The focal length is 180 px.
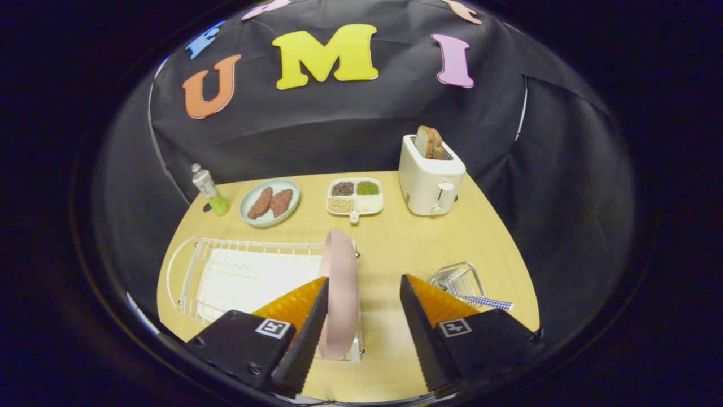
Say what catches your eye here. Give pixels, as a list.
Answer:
- white wire dish rack (226,265)

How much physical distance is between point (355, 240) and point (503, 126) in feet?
2.887

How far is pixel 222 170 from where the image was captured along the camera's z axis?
0.604m

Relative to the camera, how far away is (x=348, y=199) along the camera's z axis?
53.0 centimetres

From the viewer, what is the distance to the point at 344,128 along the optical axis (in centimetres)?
58.2

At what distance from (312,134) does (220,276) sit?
0.592 metres

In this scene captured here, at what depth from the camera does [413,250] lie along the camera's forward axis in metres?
0.415

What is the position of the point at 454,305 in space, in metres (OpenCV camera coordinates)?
(0.056, 0.072, 0.090)

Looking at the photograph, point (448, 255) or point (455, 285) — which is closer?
point (455, 285)

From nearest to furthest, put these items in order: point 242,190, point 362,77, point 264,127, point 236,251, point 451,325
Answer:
point 451,325
point 236,251
point 362,77
point 264,127
point 242,190

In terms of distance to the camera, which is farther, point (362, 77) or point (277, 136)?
point (277, 136)

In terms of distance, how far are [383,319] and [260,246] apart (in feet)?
1.131

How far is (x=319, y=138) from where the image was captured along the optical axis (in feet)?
1.961

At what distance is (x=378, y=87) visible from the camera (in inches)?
18.88

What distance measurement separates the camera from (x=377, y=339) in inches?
9.90

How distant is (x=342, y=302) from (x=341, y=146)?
2.028 ft

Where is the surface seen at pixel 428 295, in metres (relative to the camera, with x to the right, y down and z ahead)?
(0.043, 0.070, 0.108)

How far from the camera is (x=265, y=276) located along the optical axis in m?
0.334
